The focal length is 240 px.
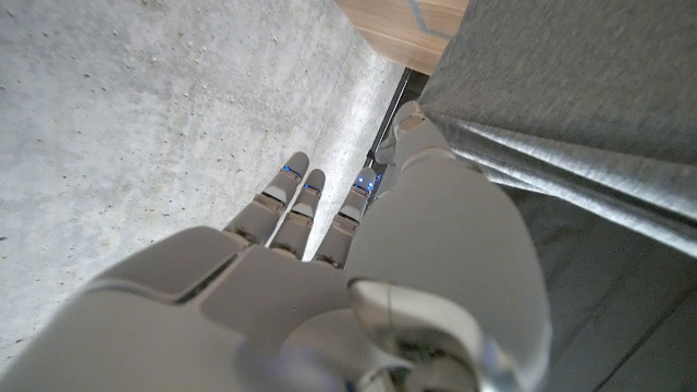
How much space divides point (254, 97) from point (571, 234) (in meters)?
0.758

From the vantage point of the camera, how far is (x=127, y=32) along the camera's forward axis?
1.047 feet

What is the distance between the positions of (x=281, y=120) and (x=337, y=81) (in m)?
0.197

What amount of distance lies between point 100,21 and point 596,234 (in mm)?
932

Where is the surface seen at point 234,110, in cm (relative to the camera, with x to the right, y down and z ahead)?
(-21.7, -16.8, 47.8)

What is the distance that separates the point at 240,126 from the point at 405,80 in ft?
1.657

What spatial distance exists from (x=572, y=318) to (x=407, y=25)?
703 millimetres

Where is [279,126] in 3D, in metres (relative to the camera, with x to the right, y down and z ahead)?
(-0.156, -0.167, 0.578)

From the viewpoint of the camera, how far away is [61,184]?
1.113 feet

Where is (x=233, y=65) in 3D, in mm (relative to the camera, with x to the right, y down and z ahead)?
(-201, -228, 438)

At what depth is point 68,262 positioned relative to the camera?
1.267 ft

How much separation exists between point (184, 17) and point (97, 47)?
0.115 m

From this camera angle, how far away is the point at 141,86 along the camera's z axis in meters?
0.354

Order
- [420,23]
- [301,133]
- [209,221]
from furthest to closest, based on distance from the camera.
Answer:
1. [301,133]
2. [209,221]
3. [420,23]

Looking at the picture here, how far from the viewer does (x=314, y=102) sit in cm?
62.6

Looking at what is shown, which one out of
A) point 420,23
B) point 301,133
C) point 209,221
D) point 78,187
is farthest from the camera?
point 301,133

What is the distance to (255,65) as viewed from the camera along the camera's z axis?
0.467 meters

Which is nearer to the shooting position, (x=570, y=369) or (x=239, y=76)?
(x=239, y=76)

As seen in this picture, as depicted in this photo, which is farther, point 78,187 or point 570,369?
point 570,369

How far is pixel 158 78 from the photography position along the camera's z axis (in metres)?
0.365

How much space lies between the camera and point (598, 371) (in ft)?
1.765

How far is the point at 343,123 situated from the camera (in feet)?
2.496

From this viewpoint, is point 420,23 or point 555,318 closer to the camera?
point 420,23
